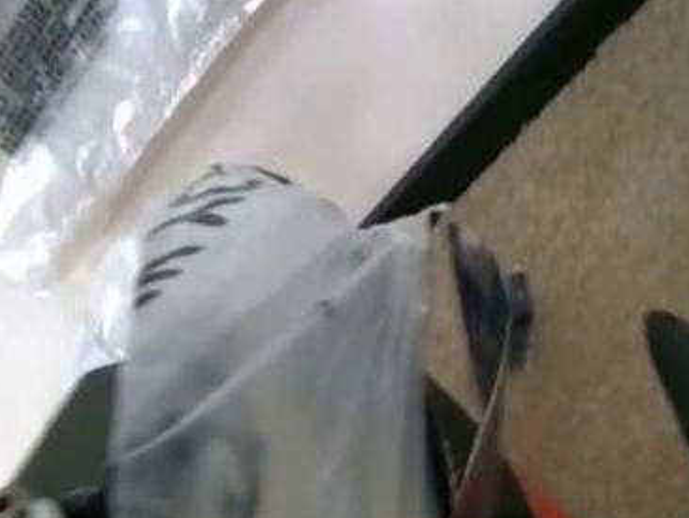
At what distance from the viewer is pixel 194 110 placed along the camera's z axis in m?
0.444

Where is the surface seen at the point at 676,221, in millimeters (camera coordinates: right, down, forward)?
(220, -19, 398)

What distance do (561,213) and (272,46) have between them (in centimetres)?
23.1

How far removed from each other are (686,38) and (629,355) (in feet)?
0.595

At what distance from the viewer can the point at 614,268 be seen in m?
0.417

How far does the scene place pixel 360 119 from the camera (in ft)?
1.578

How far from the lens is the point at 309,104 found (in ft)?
1.524

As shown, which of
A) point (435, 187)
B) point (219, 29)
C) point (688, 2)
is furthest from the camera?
point (435, 187)

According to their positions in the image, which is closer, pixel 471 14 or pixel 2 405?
pixel 471 14

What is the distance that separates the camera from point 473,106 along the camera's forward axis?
1.615ft

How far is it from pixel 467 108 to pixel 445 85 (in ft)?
0.087

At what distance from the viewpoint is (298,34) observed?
0.434 metres

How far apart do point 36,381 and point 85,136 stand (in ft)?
0.745

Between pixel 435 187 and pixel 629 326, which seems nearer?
pixel 629 326

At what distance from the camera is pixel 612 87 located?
46.6 centimetres

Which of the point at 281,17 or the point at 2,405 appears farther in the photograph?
the point at 2,405

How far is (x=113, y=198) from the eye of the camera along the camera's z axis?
0.444 m

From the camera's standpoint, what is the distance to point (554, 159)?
0.481 m

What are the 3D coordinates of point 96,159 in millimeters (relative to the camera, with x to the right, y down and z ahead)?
(-165, -49, 423)

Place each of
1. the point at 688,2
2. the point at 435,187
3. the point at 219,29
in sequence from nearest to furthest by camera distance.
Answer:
the point at 219,29 → the point at 688,2 → the point at 435,187

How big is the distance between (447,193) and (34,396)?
15.63 inches

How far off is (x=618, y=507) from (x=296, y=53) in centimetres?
30.9

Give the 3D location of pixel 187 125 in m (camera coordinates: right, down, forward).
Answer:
(-0.111, -0.070, 0.447)
